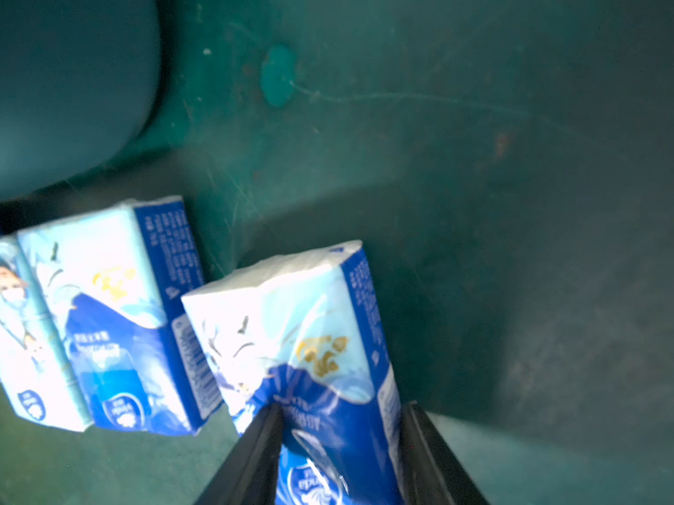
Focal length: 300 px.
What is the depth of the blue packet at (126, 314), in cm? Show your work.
Real size ≈ 7.0 cm
Edges: (97, 211), (161, 434)
Apparent size = √((161 − 97)² + (434 − 211)²) = 232 px
Distance from the camera = focal length × real size / apparent size = 300 × 7.0 / 232 = 9.1 cm
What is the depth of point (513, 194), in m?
0.08
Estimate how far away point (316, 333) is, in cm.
7.7
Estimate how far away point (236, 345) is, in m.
0.09
